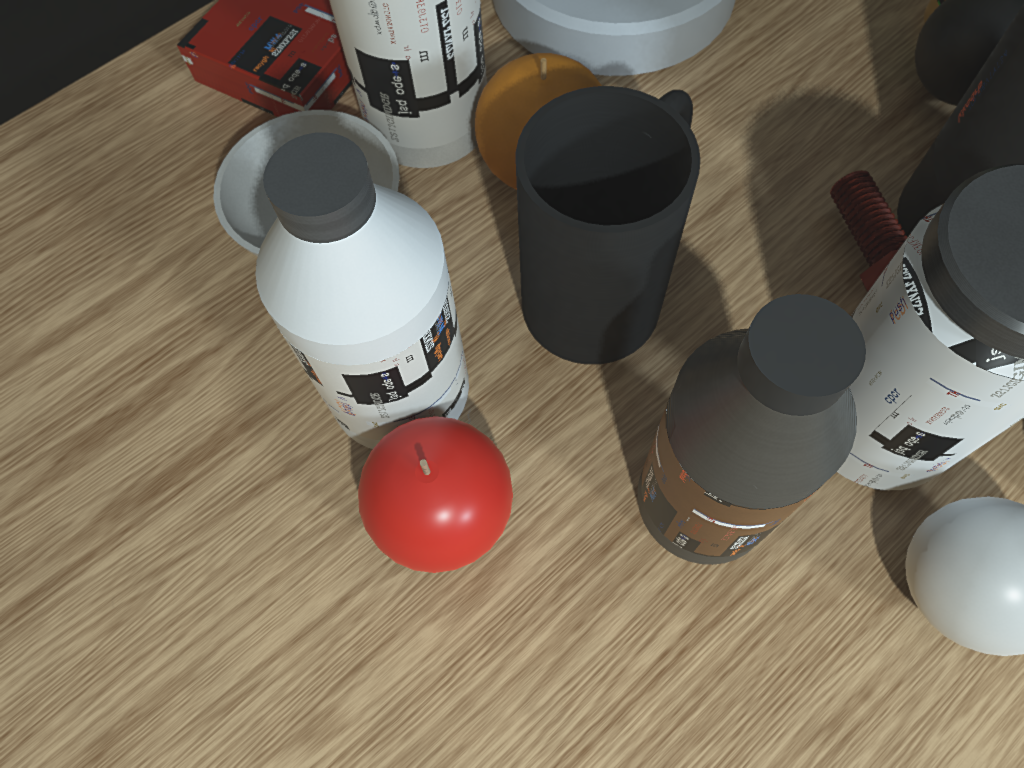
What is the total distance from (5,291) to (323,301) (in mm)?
239

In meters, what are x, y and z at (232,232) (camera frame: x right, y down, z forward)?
(-0.128, -0.069, 0.368)

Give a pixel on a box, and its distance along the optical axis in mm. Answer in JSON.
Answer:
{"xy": [270, 54], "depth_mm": 416}

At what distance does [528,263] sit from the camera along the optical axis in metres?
0.321

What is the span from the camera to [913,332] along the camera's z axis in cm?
24.8

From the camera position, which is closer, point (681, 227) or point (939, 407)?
point (939, 407)

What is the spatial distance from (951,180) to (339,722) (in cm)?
33.7

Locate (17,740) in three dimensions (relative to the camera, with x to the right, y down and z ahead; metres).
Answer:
(-0.191, 0.138, 0.309)

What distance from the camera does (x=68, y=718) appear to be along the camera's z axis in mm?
312

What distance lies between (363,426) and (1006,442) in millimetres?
275

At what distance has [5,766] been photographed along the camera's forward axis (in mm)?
306

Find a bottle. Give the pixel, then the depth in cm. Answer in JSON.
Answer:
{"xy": [752, 429], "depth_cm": 22.5}

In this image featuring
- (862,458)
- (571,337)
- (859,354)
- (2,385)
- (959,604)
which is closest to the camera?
(859,354)

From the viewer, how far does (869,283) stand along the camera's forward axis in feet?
1.180

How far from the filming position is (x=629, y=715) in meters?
0.306

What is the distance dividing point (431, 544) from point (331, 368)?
2.86 inches

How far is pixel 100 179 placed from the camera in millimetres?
420

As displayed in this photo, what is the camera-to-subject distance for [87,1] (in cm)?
145.3

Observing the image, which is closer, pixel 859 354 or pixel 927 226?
pixel 859 354
